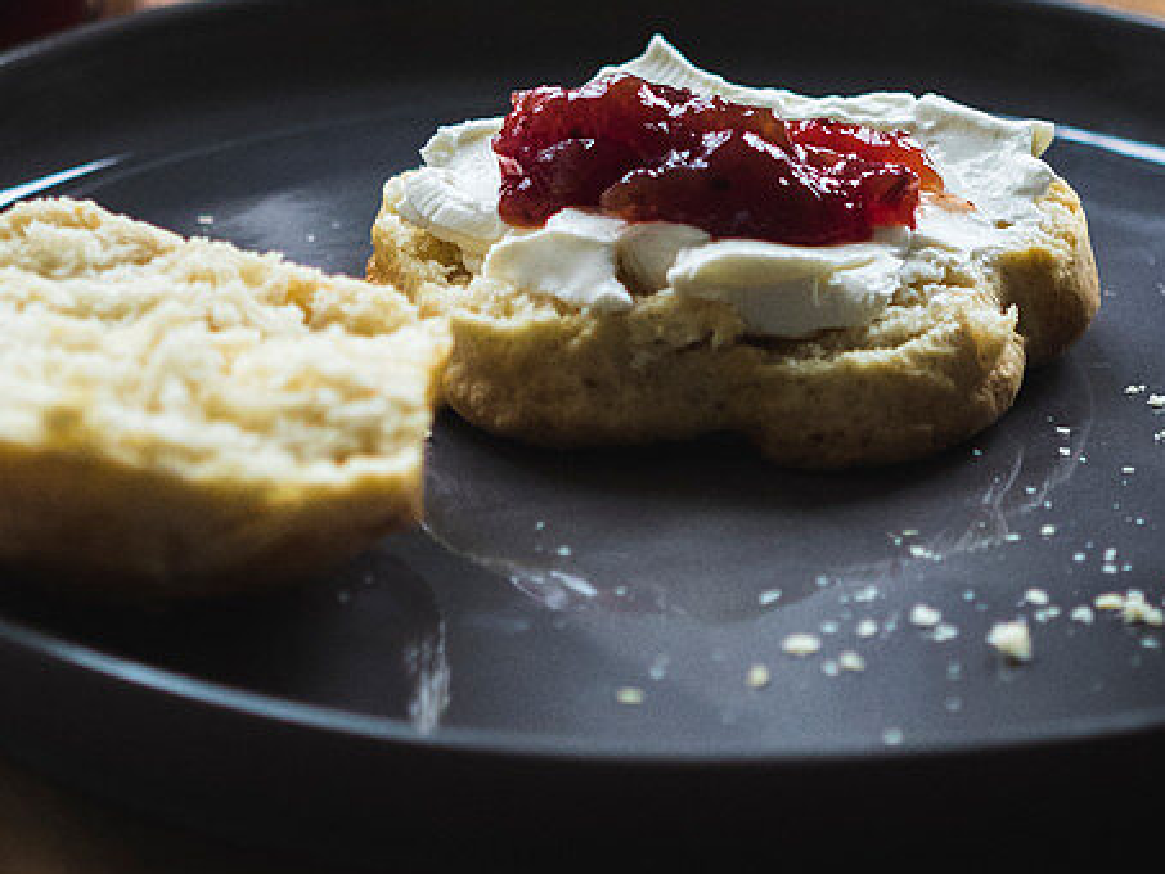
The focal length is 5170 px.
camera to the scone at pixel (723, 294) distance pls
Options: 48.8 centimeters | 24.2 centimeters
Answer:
48.8 centimeters
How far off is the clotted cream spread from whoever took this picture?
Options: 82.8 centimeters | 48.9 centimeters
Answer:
48.9 centimeters
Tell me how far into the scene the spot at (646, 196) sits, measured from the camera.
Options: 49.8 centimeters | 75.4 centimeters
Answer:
49.8 centimeters
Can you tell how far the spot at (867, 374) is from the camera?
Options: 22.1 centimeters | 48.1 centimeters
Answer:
48.1 centimeters
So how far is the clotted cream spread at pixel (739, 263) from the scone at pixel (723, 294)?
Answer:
0.3 centimeters.
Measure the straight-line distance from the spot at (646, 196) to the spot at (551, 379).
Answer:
2.4 centimeters.
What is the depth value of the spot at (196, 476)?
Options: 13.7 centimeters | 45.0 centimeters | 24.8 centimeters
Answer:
45.0 centimeters
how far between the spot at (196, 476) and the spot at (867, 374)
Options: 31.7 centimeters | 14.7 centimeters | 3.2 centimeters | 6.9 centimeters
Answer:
6.9 centimeters
